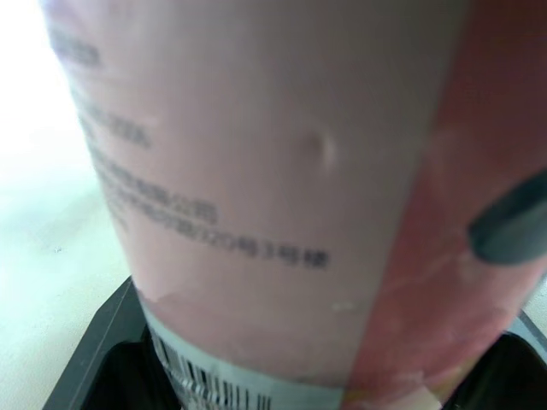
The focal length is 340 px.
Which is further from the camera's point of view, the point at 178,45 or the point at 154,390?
the point at 154,390

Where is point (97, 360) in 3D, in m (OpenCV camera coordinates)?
(-0.031, 0.028, 0.058)

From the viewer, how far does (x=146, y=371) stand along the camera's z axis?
64mm

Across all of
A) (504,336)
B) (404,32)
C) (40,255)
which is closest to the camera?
(404,32)

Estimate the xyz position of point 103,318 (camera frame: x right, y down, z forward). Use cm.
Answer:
(-3.3, 2.2, 6.5)

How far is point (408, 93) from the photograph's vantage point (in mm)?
42

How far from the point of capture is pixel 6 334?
0.327 ft

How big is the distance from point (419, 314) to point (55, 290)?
114 mm

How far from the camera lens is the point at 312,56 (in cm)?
4.1

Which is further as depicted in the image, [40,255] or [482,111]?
[40,255]

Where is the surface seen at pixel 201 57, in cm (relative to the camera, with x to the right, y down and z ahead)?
(-0.9, -1.9, 4.2)

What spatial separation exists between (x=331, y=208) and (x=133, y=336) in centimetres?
4.4

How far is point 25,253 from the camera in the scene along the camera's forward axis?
12.4 centimetres

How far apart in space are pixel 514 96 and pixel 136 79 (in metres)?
0.051

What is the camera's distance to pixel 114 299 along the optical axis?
6.9 centimetres

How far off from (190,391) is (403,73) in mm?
65

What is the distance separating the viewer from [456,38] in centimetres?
4.0

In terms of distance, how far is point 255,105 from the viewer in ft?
0.142

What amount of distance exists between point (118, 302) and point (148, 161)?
0.115 feet

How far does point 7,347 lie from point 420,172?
0.120m

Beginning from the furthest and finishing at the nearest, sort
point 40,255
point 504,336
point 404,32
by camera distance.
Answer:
1. point 40,255
2. point 504,336
3. point 404,32

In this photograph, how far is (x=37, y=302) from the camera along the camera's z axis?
109 millimetres

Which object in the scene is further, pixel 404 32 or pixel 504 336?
pixel 504 336
